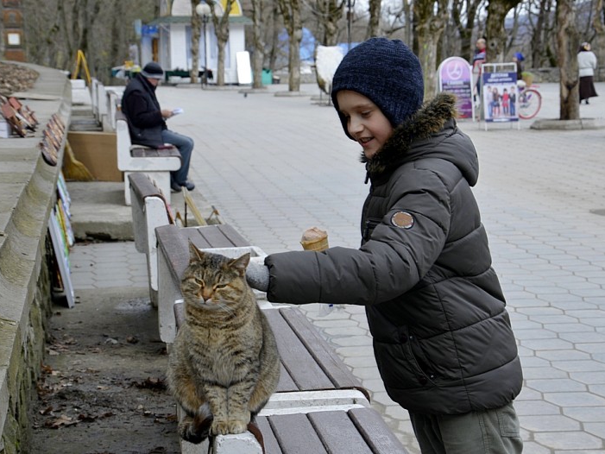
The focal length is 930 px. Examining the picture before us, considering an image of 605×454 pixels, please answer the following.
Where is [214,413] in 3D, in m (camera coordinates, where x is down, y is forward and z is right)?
(0.58, 2.91, -0.27)

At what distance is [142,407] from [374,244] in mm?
3765

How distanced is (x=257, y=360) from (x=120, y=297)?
18.6 ft

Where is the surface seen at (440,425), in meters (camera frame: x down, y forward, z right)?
(0.62, 2.92, 0.43)

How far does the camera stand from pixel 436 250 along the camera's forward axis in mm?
2510

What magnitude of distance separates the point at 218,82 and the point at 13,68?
99.1 ft

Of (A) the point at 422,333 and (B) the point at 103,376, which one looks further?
(B) the point at 103,376

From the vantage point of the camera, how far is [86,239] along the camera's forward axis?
10.6m

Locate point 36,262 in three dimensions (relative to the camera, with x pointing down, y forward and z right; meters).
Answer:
(0.17, 4.47, -1.28)

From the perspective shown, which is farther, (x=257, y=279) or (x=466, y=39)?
(x=466, y=39)

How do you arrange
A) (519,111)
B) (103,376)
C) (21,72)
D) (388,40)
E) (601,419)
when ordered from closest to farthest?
(388,40)
(601,419)
(103,376)
(21,72)
(519,111)

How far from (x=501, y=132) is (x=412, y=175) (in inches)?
789

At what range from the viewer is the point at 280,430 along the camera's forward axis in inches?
130

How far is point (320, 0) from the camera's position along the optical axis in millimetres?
40317

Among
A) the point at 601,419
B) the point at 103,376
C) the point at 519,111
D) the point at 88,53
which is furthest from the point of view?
the point at 88,53

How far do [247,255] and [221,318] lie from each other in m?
0.22

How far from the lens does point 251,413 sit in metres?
3.01

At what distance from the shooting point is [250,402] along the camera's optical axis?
2.99 m

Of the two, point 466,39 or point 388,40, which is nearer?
point 388,40

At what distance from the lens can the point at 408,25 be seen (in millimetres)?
33770

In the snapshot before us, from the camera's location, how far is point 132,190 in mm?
8125

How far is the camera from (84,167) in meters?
13.2

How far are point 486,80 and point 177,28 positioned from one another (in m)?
43.7
